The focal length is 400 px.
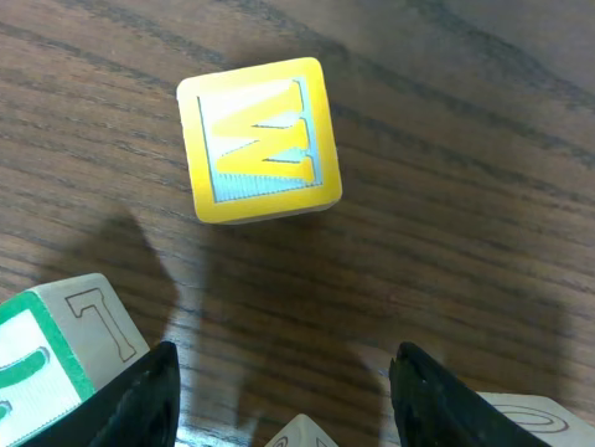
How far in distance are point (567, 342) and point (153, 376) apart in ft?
0.349

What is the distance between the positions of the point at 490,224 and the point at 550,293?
25 millimetres

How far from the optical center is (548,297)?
111 mm

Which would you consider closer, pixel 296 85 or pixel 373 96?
pixel 296 85

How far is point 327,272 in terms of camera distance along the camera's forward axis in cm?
11.1

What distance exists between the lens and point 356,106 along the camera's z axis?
0.111 m

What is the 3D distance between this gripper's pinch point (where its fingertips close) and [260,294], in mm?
22

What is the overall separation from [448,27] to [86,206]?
0.368 feet

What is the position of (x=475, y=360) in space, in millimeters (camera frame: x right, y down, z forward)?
(48, 37, 110)

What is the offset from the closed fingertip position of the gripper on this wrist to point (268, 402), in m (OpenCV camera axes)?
(-0.003, 0.015, 0.015)

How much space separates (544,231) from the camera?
11.1cm

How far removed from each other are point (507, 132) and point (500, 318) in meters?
0.050

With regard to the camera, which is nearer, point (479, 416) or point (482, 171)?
point (479, 416)

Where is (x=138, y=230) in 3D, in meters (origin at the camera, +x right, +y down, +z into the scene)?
(-0.045, 0.002, 0.111)

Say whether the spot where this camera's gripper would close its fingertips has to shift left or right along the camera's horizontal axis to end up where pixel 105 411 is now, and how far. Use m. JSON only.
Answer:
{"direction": "left", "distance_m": 0.025}

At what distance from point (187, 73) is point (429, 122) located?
0.224 feet

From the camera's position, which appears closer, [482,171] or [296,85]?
[296,85]

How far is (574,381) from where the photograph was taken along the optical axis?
0.110 metres

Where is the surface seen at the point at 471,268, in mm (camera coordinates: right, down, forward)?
(47, 12, 111)

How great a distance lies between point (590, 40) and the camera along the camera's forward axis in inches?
4.40

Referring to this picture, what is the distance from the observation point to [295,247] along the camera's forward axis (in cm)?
11.1

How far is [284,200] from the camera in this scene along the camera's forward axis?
0.081 metres

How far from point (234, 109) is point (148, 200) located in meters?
0.045

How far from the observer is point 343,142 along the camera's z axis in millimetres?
111

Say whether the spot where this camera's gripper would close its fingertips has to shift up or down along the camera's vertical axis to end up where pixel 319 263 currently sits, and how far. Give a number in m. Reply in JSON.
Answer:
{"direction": "up", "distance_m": 0.023}
